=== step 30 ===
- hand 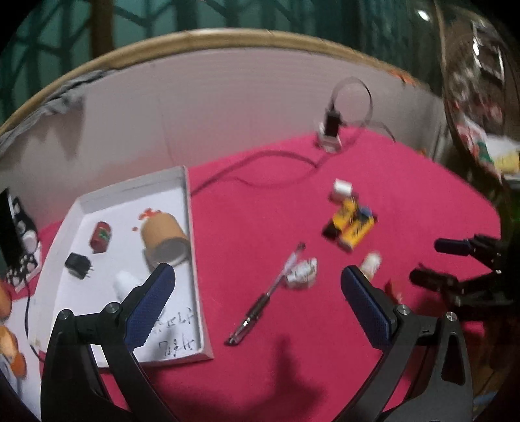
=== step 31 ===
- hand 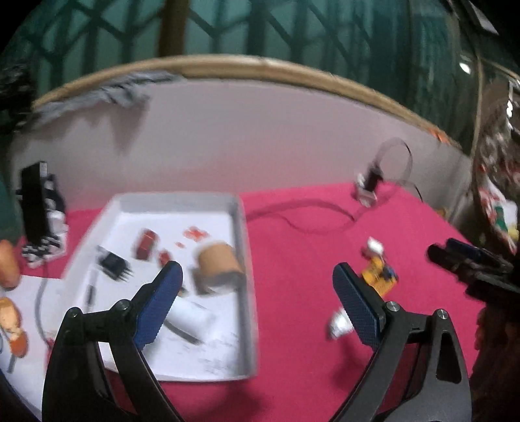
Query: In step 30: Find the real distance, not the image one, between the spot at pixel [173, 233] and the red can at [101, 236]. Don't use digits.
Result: fourteen centimetres
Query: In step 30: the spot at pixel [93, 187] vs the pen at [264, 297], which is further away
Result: the spot at pixel [93, 187]
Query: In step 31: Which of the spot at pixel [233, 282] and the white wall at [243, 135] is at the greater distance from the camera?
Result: the white wall at [243, 135]
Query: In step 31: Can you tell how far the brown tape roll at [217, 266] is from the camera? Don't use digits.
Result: twenty-two centimetres
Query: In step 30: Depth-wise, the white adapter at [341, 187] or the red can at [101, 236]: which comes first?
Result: the red can
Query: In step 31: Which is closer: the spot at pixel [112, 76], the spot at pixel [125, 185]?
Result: the spot at pixel [112, 76]
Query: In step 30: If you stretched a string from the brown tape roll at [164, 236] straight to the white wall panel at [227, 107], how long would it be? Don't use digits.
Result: thirty-one centimetres
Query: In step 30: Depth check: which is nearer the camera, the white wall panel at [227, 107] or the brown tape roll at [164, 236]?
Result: the brown tape roll
